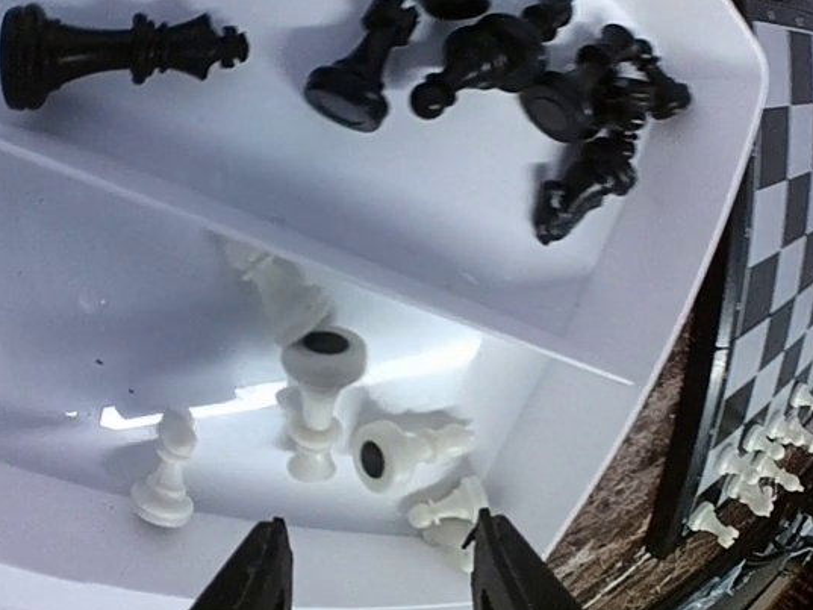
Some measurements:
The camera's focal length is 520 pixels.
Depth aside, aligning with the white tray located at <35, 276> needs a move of 72 millimeters left and 48 millimeters up.
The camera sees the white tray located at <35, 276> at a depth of 93 millimeters.
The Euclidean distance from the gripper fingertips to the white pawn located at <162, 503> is 52 millimeters.
